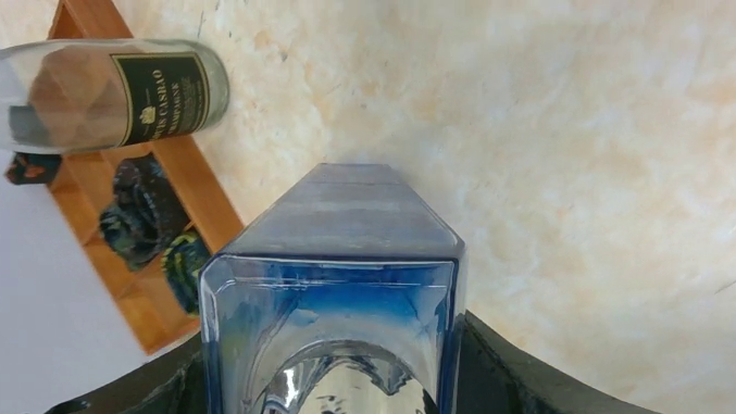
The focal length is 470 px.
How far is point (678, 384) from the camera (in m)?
0.302
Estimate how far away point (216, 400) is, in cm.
10.3
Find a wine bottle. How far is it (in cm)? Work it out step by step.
Pixel: (53, 97)
Edges: (54, 40), (54, 153)
Size in the image = 153 - 40 = 113 px
True size ≈ 7.9 cm
Depth = focal length × true size / size in the image = 470 × 7.9 / 113 = 32.9 cm
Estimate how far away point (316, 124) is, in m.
0.394
